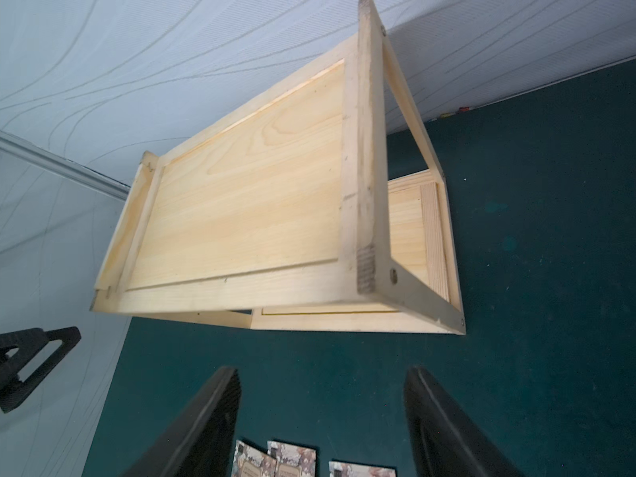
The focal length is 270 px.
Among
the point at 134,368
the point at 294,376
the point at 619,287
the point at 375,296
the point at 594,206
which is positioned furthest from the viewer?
the point at 134,368

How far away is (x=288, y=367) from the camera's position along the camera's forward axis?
386mm

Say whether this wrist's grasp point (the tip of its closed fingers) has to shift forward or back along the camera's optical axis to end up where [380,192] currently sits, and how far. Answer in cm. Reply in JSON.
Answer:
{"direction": "forward", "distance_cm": 4.0}

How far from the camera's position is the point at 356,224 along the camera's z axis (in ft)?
0.456

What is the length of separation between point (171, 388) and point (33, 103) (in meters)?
0.551

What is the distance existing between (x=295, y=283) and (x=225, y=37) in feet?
1.065

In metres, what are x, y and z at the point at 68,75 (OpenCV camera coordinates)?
(-0.387, -0.236, 0.401)

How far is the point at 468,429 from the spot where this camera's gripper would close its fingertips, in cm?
4.8

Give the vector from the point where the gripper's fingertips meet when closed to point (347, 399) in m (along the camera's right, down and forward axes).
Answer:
(0.038, 0.132, 0.231)

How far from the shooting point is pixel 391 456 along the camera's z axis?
0.932 ft

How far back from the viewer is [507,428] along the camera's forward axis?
245 mm

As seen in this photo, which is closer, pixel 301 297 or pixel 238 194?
pixel 301 297

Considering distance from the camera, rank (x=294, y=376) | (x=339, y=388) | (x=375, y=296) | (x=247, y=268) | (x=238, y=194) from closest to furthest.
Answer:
(x=375, y=296), (x=247, y=268), (x=238, y=194), (x=339, y=388), (x=294, y=376)

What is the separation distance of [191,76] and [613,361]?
0.550m

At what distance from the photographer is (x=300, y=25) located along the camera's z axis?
0.303m

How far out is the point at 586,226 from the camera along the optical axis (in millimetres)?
260

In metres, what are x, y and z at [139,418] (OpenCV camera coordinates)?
(-0.360, 0.338, 0.535)

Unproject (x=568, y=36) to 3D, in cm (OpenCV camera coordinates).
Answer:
(26.4, -19.9, 28.4)

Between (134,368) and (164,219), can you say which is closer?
(164,219)

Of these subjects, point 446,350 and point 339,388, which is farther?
point 339,388

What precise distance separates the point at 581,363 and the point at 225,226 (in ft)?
1.037

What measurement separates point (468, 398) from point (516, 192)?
21.0 cm

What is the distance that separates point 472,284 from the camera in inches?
11.60

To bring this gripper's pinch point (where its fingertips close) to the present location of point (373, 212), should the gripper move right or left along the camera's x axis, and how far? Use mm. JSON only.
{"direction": "right", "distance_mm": 28}

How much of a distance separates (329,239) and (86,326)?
79.6cm

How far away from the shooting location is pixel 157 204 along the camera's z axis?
299 millimetres

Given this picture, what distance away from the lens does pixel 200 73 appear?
37.5 centimetres
